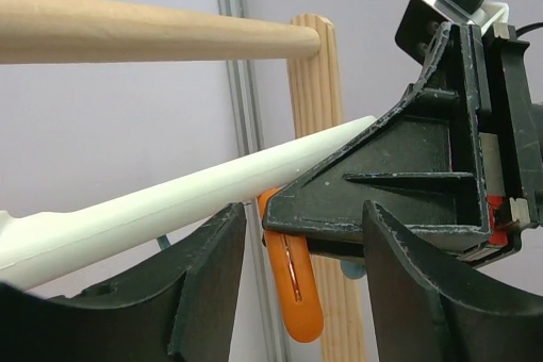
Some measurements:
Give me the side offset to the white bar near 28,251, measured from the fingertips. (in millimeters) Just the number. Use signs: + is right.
-82
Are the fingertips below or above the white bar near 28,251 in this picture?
above
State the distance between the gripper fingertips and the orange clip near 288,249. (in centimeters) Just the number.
2
